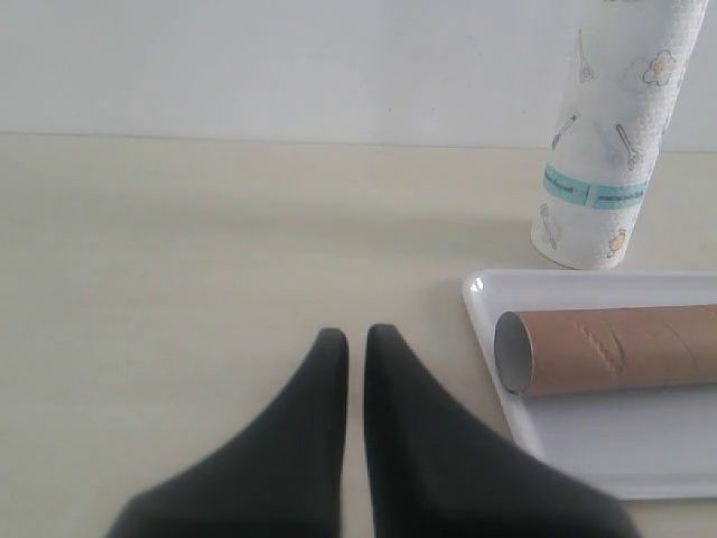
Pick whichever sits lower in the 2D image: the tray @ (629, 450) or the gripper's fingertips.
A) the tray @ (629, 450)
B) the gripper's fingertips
A
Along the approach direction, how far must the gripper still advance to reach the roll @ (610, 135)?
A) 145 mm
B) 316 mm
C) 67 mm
B
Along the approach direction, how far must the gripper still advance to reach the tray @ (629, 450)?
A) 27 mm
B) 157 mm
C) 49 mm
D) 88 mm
B
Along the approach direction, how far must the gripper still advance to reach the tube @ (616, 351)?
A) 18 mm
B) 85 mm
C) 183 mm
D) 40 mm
C
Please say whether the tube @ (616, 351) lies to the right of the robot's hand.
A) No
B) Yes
B
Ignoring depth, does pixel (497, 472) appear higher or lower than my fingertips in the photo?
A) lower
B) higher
A
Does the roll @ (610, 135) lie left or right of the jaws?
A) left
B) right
B
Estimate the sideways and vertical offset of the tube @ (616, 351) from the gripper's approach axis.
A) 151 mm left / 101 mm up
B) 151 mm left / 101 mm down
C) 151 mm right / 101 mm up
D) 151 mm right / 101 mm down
D
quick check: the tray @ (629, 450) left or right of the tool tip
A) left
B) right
B
